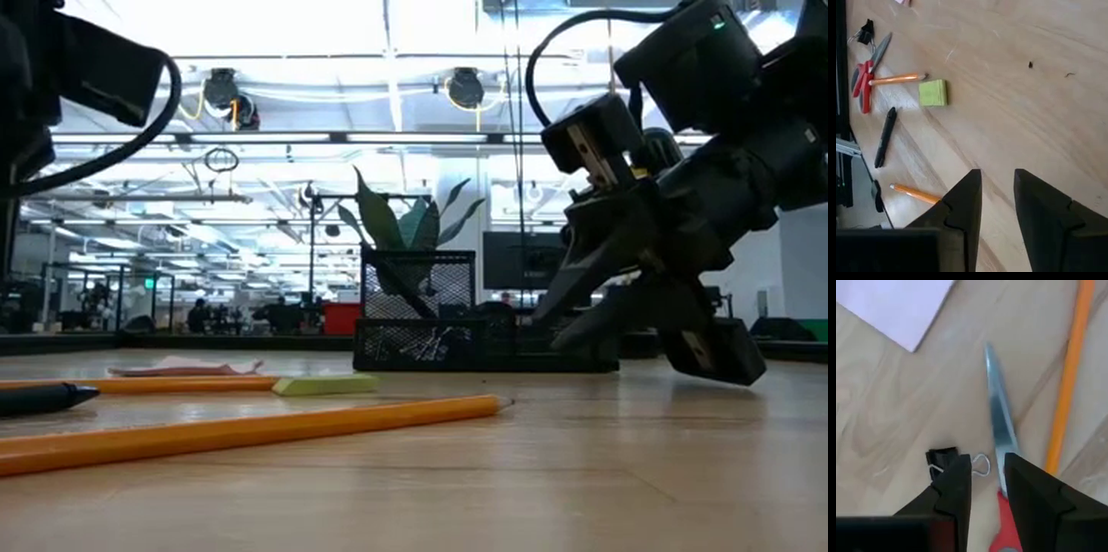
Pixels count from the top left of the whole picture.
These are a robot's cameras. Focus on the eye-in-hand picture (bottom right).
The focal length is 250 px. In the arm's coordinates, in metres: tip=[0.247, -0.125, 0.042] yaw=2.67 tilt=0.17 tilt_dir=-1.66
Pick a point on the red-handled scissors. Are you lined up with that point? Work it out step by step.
Red-handled scissors: at (998, 409)
Going straight down, the gripper lands at: (983, 431)
Error right in the image ≈ 0.009 m
Error up in the image ≈ 0.015 m
Image right, in the arm's axes = (cos(yaw), sin(yaw)) = (cos(2.67), sin(2.67)) = (-0.891, 0.454)
Image up, in the arm's axes = (-sin(yaw), cos(yaw)) = (-0.454, -0.891)
Move = error right * image right + error up * image up = 0.009 * (-0.891, 0.454) + 0.015 * (-0.454, -0.891) = (-0.015, -0.009) m
Target = tip + move = (0.247, -0.125) + (-0.015, -0.009) = (0.232, -0.134) m
Distance to move = sqrt((-0.015)^2 + (-0.009)^2) = 0.017 m
Lined up (within 0.02 m)? 0.017 < 0.02, so yes
